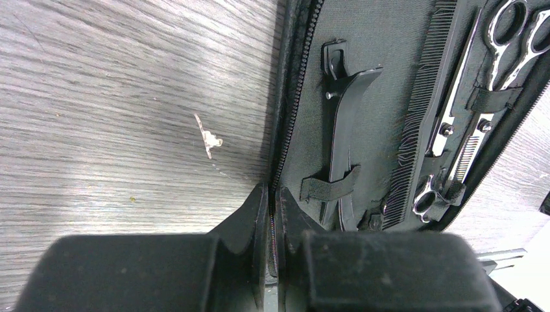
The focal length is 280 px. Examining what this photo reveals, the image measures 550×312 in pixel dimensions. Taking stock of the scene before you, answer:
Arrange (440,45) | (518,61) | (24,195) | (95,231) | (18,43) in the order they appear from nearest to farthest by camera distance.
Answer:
1. (18,43)
2. (24,195)
3. (95,231)
4. (440,45)
5. (518,61)

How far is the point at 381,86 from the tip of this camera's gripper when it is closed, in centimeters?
8.2

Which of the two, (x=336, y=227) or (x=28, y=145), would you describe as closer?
(x=28, y=145)

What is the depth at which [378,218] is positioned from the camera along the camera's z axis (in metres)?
0.211

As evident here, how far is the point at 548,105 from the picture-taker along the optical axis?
0.893ft

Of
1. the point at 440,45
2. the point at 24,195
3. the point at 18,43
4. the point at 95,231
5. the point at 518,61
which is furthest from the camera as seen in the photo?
the point at 518,61

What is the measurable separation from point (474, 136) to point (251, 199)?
177 mm

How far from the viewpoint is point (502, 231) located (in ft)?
1.438

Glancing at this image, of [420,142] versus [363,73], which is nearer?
[363,73]

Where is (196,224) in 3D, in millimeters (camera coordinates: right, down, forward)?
(-41, 36, 148)

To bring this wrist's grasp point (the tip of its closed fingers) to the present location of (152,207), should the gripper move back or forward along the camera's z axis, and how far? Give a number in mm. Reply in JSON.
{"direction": "back", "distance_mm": 19}

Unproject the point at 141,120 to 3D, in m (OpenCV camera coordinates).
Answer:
(-0.052, -0.014, 0.108)

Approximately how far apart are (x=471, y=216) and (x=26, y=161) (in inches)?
16.15

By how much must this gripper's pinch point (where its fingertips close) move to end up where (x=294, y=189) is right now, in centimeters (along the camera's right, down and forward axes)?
(1.4, 0.0, 0.8)

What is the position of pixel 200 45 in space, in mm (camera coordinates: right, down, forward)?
(-28, -41, 104)

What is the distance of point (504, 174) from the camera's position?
31.5cm

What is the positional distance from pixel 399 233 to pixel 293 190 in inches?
4.83

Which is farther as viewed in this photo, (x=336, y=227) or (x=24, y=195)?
(x=336, y=227)

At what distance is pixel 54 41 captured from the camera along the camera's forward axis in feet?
0.278

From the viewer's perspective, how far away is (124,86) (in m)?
0.100

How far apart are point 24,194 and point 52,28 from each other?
0.062 metres

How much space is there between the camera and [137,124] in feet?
0.356

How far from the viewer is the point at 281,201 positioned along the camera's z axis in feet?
0.382

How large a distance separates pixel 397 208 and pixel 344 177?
0.070 metres

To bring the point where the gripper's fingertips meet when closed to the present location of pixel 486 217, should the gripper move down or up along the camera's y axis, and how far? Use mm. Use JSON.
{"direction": "down", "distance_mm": 62}

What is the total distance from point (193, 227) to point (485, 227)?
412 millimetres

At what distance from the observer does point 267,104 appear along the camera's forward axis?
0.427 feet
